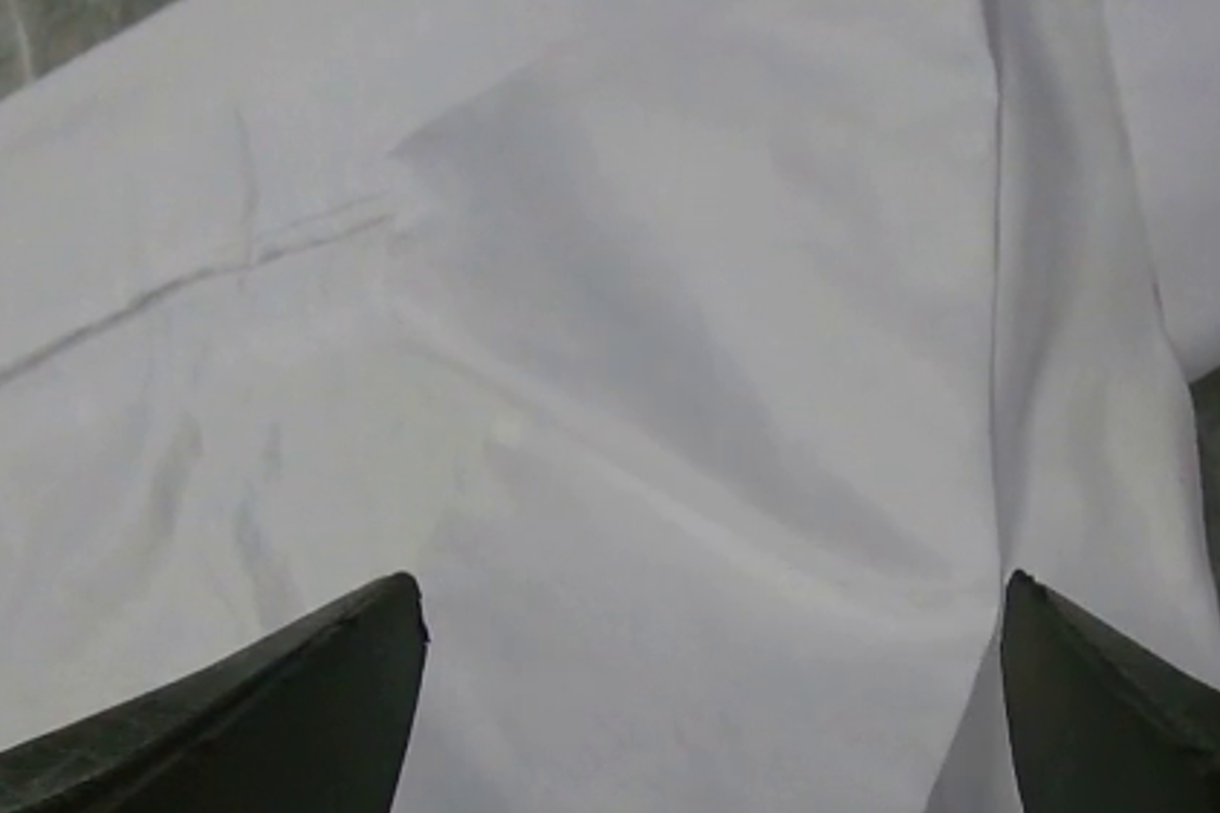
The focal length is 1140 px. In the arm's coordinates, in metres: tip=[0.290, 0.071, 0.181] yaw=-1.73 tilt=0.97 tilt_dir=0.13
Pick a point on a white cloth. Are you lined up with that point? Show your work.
White cloth: at (701, 235)
Where the gripper would land, going straight down: (976, 557)
Error right in the picture ≈ -0.080 m
Error up in the picture ≈ 0.095 m
Picture right, in the arm's axes = (cos(yaw), sin(yaw)) = (cos(-1.73), sin(-1.73)) = (-0.159, -0.987)
Picture up, in the arm's axes = (-sin(yaw), cos(yaw)) = (0.987, -0.159)
Move = error right × picture right + error up × picture up = -0.080 × (-0.159, -0.987) + 0.095 × (0.987, -0.159) = (0.106, 0.064) m
Target = tip + move = (0.290, 0.071) + (0.106, 0.064) = (0.396, 0.135) m
Length of the move = √(0.106² + 0.064²) = 0.124 m
Lined up (within 0.02 m)? 0.124 ≥ 0.02, so no
